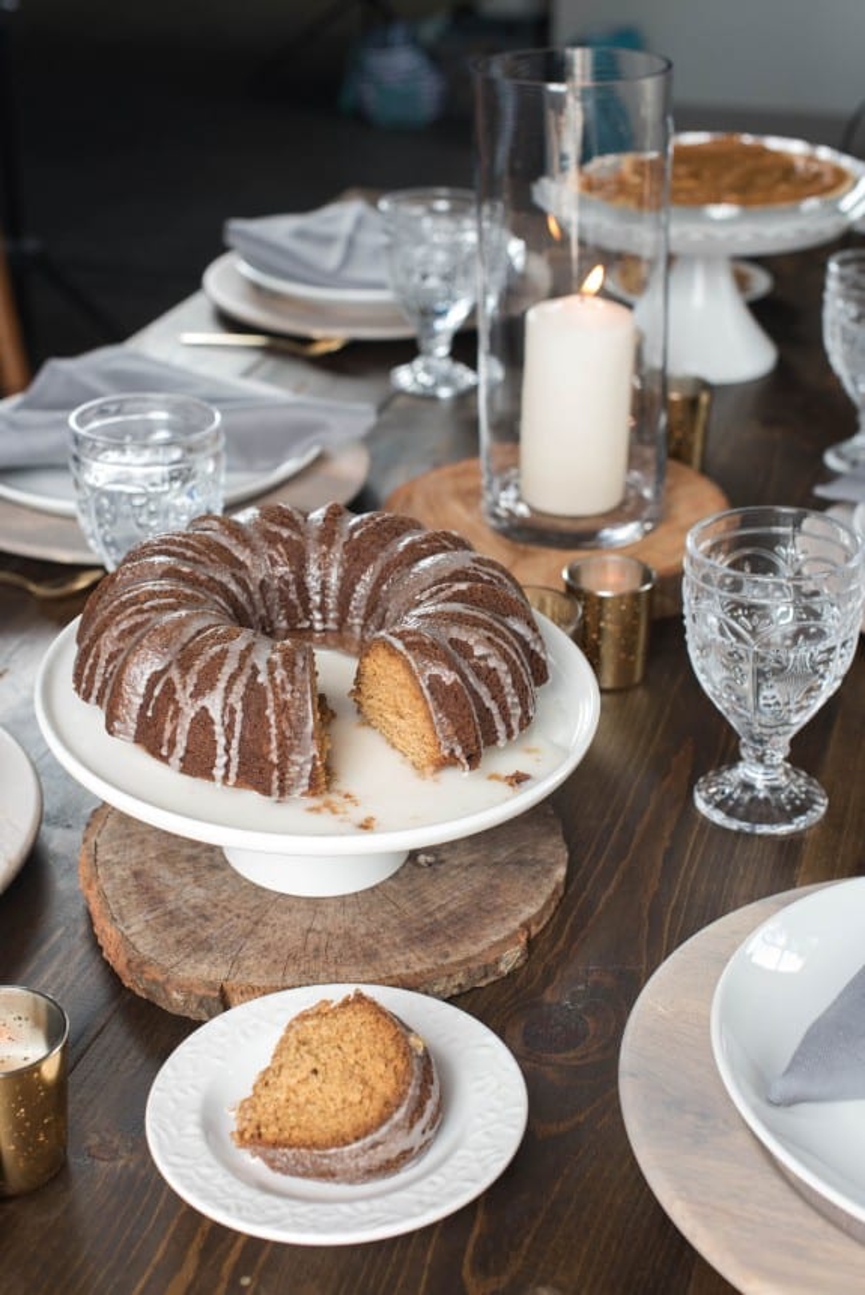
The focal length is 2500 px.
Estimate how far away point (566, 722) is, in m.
1.41
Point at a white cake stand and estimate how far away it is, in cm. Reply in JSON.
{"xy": [355, 796], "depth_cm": 135.1}
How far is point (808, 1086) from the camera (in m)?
1.17
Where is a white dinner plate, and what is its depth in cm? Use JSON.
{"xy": [312, 1202], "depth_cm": 116.1}
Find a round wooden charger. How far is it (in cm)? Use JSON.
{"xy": [315, 939], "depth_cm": 134.8}
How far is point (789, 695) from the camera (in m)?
1.44
